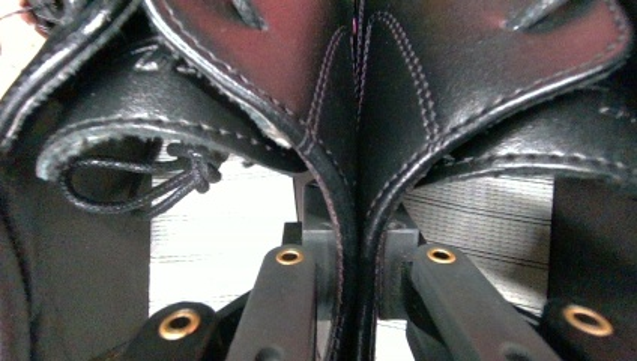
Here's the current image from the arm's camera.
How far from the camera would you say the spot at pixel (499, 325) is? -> Depth: 5.4cm.
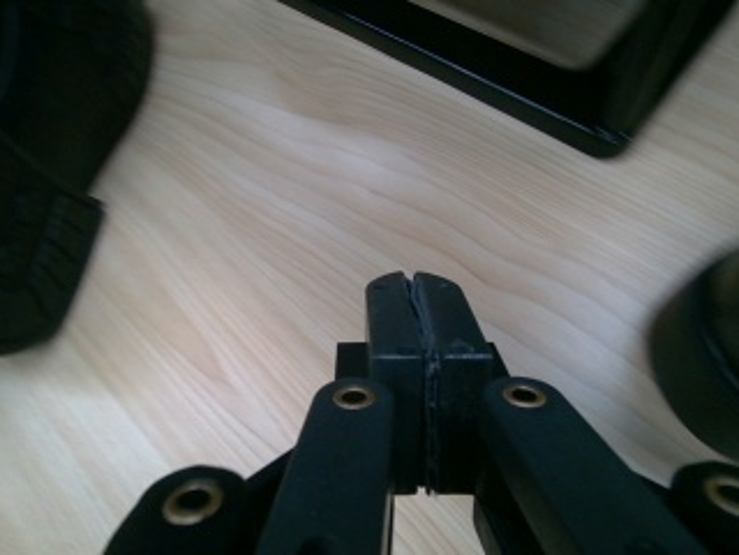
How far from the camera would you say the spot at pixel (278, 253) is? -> Depth: 24.5cm.
